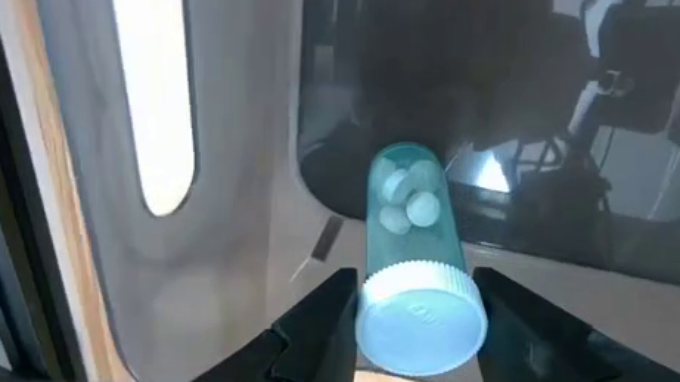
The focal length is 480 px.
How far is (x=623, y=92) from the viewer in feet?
0.394

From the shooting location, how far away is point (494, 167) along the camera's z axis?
0.462ft

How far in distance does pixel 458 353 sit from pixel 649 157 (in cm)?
8.4

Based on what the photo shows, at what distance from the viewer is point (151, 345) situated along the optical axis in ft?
0.712

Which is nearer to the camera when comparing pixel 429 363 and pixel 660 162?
pixel 429 363

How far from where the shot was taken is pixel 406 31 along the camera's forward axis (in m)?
0.131

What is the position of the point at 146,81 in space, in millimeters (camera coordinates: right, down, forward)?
(-61, -34, 157)

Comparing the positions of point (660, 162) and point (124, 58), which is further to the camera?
point (124, 58)

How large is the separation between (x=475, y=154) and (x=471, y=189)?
1.2 centimetres

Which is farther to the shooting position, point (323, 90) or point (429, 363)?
point (323, 90)

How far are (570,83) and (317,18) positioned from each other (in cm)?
7.1

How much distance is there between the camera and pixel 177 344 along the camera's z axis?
213 mm

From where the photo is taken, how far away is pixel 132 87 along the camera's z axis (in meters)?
0.159

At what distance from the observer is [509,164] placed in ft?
0.456

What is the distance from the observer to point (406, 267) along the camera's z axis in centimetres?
8.9

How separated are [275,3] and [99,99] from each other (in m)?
0.069

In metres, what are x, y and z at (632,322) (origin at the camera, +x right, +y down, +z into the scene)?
(0.099, 0.044, 0.151)
